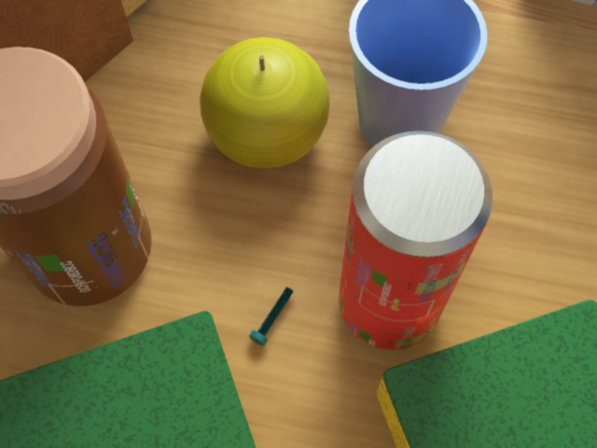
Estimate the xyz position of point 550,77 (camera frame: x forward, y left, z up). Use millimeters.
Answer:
(492, -148, 86)

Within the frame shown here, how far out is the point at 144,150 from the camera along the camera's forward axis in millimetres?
473

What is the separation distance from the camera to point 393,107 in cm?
41.4

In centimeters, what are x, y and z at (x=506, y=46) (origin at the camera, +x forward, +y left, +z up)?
(50.2, -12.4, 10.7)

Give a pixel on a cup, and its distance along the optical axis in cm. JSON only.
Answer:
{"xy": [415, 57], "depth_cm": 46.2}

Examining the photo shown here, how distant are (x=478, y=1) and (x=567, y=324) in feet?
0.734

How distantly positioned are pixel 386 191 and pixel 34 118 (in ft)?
0.451

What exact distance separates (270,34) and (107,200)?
7.56 inches

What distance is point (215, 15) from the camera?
511 mm

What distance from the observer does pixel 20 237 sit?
0.348 m

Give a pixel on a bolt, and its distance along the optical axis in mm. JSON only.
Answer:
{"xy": [270, 318], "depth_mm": 425}

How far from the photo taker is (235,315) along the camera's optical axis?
1.421 ft

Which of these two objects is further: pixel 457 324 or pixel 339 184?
pixel 339 184

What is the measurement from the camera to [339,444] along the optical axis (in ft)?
1.333

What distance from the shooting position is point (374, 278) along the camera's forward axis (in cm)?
34.3

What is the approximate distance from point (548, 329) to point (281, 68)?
181 mm

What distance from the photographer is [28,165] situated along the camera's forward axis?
1.024 feet

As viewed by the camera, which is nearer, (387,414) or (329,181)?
(387,414)

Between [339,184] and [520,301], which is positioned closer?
[520,301]
